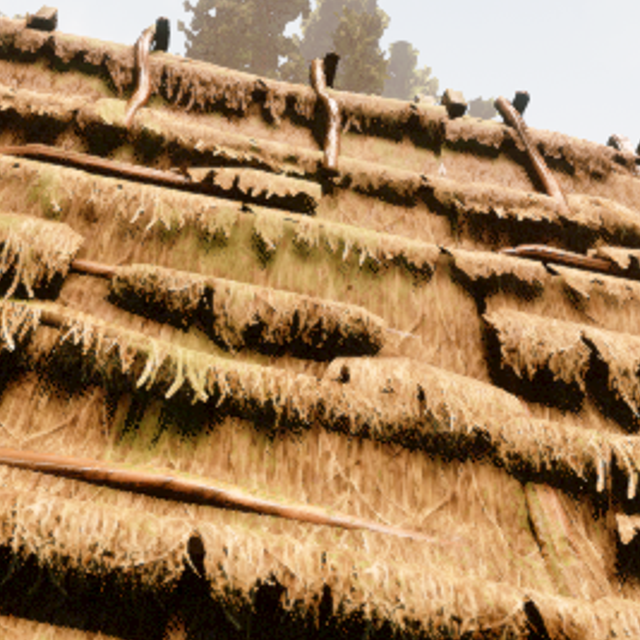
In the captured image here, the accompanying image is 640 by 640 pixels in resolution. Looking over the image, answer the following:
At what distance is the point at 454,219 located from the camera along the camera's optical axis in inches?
248

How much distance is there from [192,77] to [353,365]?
363 cm

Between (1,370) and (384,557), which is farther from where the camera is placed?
(1,370)

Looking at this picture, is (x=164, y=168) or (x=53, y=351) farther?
(x=164, y=168)

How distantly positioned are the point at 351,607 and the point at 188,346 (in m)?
1.69

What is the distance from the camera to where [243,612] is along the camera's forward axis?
3.16 meters

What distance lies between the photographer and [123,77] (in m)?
6.56

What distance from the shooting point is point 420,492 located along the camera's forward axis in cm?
404

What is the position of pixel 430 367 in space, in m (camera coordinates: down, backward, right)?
(0.26, -4.71, 0.63)

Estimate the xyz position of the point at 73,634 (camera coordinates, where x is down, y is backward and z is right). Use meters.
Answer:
(1.19, -3.01, -0.96)

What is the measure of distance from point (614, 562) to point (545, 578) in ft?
1.46

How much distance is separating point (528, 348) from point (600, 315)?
2.99 ft

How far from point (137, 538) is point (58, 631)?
0.44m

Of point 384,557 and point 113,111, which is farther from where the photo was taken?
point 113,111

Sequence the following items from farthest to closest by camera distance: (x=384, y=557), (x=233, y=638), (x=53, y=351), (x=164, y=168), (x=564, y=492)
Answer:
1. (x=164, y=168)
2. (x=564, y=492)
3. (x=53, y=351)
4. (x=384, y=557)
5. (x=233, y=638)

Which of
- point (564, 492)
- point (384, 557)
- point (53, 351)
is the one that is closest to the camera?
point (384, 557)

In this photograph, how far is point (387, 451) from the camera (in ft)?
13.6

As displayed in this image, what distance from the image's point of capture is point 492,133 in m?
7.25

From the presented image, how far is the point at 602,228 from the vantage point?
6.54 metres

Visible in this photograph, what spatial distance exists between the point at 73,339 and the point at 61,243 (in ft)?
2.66

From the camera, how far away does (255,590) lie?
10.4 feet

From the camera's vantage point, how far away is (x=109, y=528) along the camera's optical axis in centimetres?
318

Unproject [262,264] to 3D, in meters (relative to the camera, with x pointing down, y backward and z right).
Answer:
(-0.38, -5.02, -0.39)
